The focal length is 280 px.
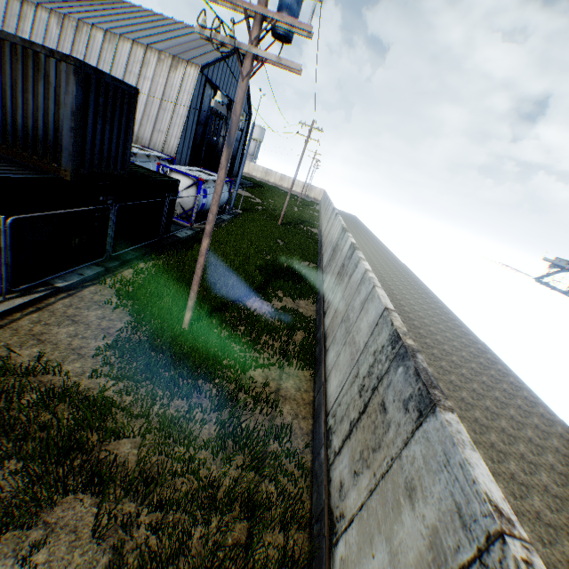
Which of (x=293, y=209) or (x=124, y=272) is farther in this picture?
(x=293, y=209)

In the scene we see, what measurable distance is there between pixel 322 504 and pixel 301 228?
28742 mm

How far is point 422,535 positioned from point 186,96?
35.9 m

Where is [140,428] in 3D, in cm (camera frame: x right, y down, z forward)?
(-267, 267, 527)

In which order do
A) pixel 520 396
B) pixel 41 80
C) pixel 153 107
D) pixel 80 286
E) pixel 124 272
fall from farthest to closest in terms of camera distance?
pixel 153 107
pixel 520 396
pixel 124 272
pixel 80 286
pixel 41 80

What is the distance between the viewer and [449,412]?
3.00 meters

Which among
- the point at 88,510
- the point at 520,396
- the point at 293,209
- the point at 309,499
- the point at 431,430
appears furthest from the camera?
the point at 293,209

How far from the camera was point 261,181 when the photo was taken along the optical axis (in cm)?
7088

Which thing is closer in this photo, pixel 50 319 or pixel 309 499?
pixel 309 499

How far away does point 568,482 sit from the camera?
8.56 metres

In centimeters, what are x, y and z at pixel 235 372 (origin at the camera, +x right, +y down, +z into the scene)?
(-131, 235, 756)

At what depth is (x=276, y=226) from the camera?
26531 mm

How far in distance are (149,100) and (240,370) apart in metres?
32.8

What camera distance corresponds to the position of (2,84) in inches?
297

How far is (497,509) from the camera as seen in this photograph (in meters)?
2.09

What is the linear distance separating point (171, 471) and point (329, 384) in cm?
388

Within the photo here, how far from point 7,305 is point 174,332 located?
4.03m

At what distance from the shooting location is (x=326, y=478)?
202 inches

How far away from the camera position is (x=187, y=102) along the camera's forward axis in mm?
29141

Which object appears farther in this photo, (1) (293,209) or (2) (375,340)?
(1) (293,209)

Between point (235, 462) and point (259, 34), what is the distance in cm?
878

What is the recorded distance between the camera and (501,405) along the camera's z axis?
11.4 m

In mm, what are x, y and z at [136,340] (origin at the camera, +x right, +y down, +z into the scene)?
(-3829, 1437, 7359)
